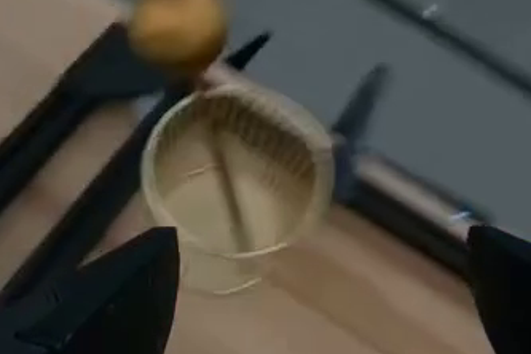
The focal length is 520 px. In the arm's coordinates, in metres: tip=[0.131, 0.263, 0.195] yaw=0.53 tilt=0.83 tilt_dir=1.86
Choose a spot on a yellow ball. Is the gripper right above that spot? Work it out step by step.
Yellow ball: pixel (180, 21)
Where the gripper would land: (210, 350)
Error right in the image ≈ -0.036 m
Error up in the image ≈ 0.110 m
Image right, in the arm's axes = (cos(yaw), sin(yaw)) = (cos(0.53), sin(0.53)) = (0.863, 0.506)
Image up, in the arm's axes = (-sin(yaw), cos(yaw)) = (-0.506, 0.863)
Move = error right × image right + error up × image up = -0.036 × (0.863, 0.506) + 0.110 × (-0.506, 0.863) = (-0.087, 0.077) m
Goal = tip + move = (0.131, 0.263) + (-0.087, 0.077) = (0.044, 0.340) m
Length of the move = √((-0.087)² + 0.077²) = 0.116 m
Lined up (within 0.02 m)? 0.116 ≥ 0.02, so no
